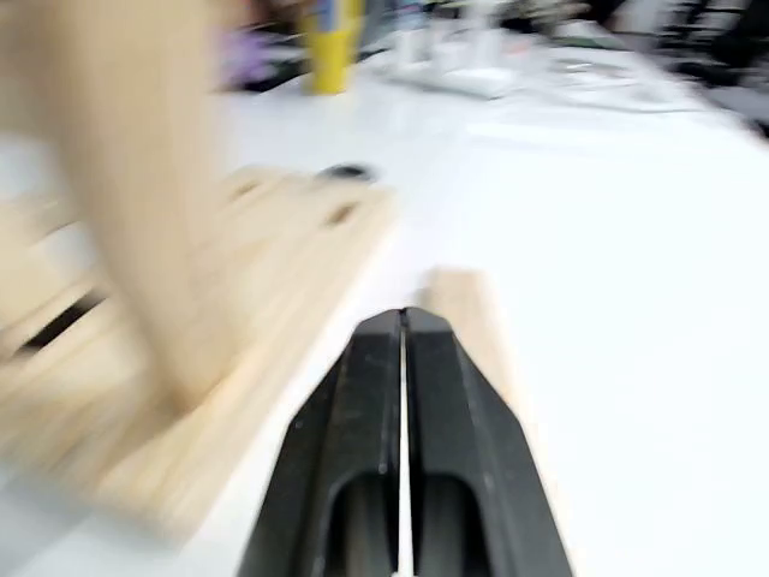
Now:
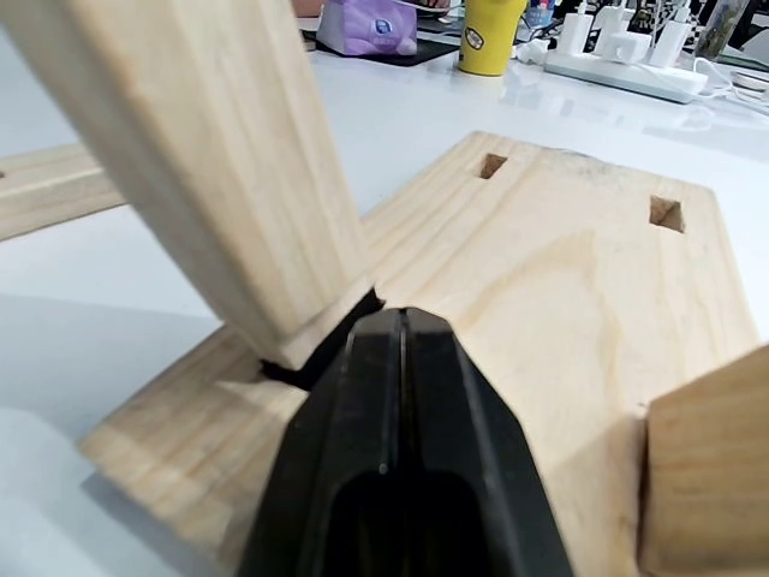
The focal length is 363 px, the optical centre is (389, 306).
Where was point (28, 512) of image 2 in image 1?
out of view
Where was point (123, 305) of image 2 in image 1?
out of view
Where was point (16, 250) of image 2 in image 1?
out of view
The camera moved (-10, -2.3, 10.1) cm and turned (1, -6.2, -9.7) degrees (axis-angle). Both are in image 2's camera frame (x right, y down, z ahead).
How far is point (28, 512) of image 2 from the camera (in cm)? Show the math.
In image 1: out of view, so can't triangulate
Estimated depth ≈ 7.8 cm
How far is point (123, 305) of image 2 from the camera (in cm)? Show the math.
In image 1: out of view, so can't triangulate
Estimated depth ≈ 12.8 cm
